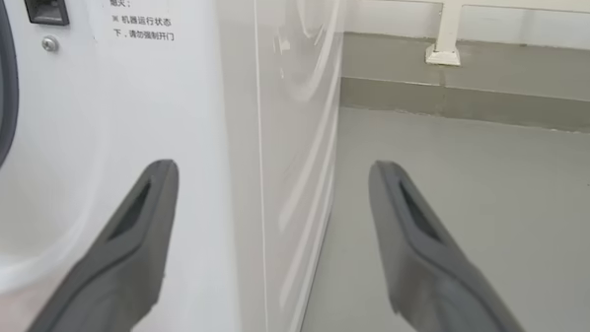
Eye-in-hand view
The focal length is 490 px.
Can you tell me which is farther away, the spot at (40, 19) or the spot at (275, 149)? Reply in plain English.
Between the spot at (275, 149) and the spot at (40, 19), the one that lies farther from the camera is the spot at (275, 149).

camera to the spot at (514, 104) distance pls
Use metres. Reply in plain English.
The spot at (514, 104) appears at a camera distance of 1.066 m.

Pick the farther one: the spot at (485, 133) or the spot at (272, 272). Reply in plain English.
Of the spot at (485, 133) and the spot at (272, 272), the camera is farther from the spot at (485, 133).

Would you say the spot at (10, 24) or the spot at (551, 187) is farther from the camera? Reply in plain English.
Looking at the spot at (10, 24) and the spot at (551, 187), the one further back is the spot at (551, 187).

Between the spot at (10, 24) and the spot at (40, 19), what's the distance, in metres? Reply in plain English.
The spot at (40, 19) lies at a distance from the spot at (10, 24) of about 0.029 m.

